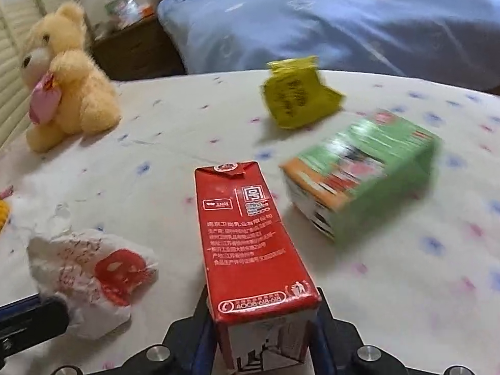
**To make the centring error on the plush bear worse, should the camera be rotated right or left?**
Right.

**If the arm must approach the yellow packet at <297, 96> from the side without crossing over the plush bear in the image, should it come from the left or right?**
Right.

